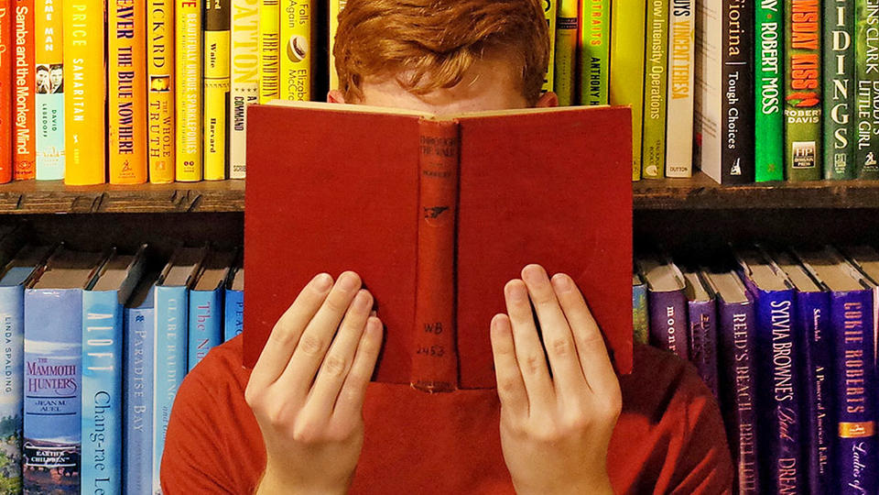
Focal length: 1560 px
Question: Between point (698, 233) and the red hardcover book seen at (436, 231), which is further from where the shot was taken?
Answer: Point (698, 233).

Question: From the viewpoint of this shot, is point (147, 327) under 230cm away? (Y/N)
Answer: Y.

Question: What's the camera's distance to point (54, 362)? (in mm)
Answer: Approx. 1318mm.

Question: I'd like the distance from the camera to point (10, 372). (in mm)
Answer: Approx. 1321mm.

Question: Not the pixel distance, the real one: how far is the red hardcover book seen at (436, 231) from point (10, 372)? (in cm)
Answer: Approx. 44.9cm.

